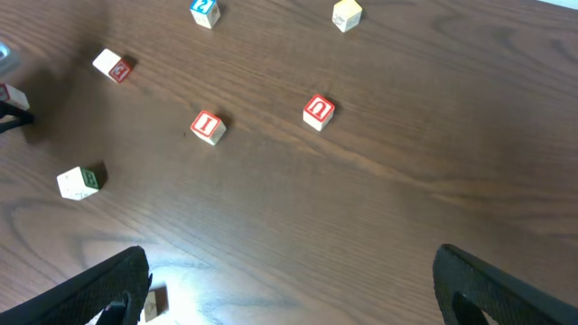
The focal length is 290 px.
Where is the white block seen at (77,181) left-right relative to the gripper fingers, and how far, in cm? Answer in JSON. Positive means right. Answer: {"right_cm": -26.4}
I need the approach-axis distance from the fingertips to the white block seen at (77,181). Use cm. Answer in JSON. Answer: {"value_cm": 24.8}
